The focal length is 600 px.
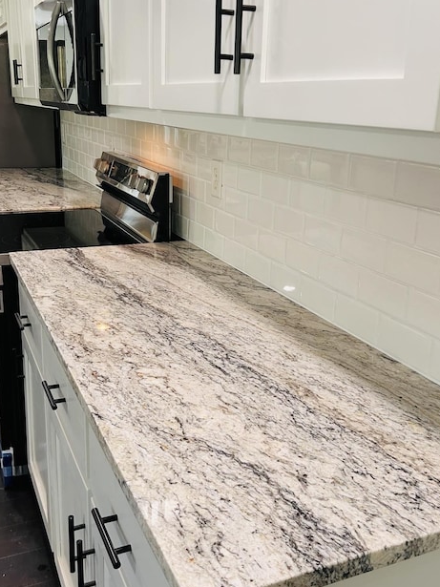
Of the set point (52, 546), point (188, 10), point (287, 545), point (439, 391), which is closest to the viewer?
point (287, 545)

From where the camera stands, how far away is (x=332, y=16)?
878mm

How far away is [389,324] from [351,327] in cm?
13

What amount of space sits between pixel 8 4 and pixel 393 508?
375 cm

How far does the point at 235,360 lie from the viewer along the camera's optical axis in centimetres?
125

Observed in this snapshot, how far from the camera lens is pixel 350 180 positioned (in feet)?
4.44

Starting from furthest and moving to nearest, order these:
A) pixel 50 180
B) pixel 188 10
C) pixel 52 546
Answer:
pixel 50 180, pixel 52 546, pixel 188 10

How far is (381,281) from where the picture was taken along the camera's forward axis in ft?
4.24

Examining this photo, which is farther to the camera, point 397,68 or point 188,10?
point 188,10

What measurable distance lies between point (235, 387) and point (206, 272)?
77 cm

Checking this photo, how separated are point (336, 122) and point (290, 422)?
49 centimetres

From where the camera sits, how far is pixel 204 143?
2023 millimetres

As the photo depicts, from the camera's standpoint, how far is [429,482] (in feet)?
2.86

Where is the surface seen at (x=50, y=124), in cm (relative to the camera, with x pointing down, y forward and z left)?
(-121, 422, 122)

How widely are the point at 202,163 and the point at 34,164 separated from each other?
2.58 m

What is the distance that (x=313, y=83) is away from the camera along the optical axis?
3.01 feet

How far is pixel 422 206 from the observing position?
1.16 meters

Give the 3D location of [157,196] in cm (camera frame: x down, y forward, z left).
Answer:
(-36, 217, 23)

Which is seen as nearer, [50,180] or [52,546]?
[52,546]

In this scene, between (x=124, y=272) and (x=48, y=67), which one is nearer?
(x=124, y=272)

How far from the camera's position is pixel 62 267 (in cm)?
187

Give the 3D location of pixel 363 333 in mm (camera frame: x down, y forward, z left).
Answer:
(90, 1364, -321)

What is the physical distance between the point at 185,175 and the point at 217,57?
105 centimetres
